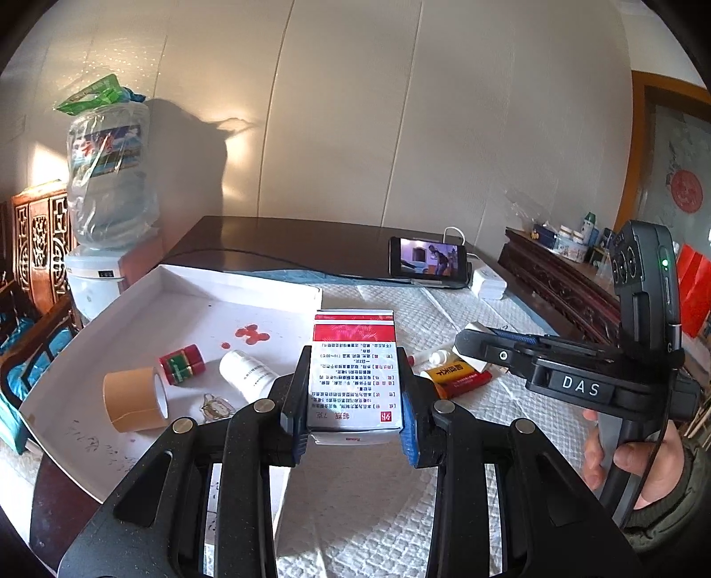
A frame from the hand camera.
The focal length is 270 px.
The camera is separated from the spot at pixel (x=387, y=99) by 26.0 in.
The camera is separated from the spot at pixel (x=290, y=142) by 26.9 in.
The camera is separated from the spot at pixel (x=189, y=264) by 16.5 in.
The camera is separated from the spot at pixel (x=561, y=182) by 34.5 in.
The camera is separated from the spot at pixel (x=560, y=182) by 34.6 in.
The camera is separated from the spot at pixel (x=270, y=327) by 12.6 in.
